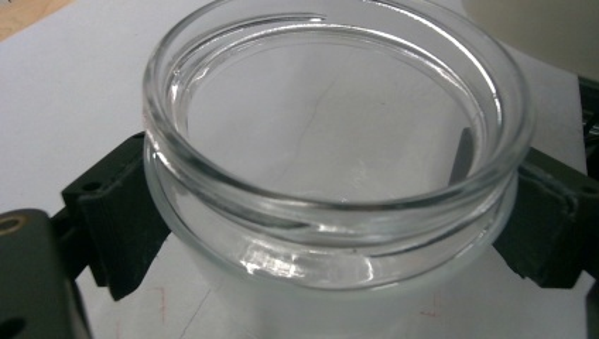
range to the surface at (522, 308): 16.9cm
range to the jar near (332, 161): 19.4cm
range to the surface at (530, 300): 17.2cm
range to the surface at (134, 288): 7.5cm
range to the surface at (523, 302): 17.1cm
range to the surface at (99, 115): 23.9cm
